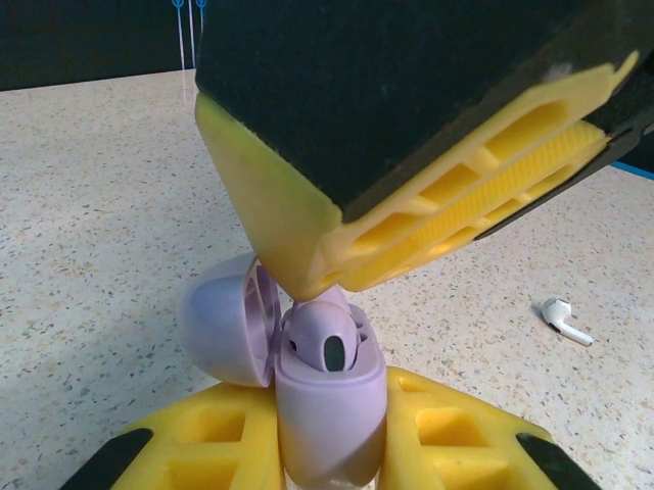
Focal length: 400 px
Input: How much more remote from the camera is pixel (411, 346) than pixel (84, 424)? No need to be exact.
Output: about 57 mm
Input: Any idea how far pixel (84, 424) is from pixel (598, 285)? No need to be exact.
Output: about 321 mm
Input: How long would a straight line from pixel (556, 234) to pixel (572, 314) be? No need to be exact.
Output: about 103 mm
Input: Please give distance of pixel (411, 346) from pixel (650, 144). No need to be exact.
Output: about 508 mm
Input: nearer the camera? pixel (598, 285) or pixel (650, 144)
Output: pixel (598, 285)
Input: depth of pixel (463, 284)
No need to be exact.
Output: about 264 mm
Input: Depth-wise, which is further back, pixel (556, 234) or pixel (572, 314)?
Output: pixel (556, 234)
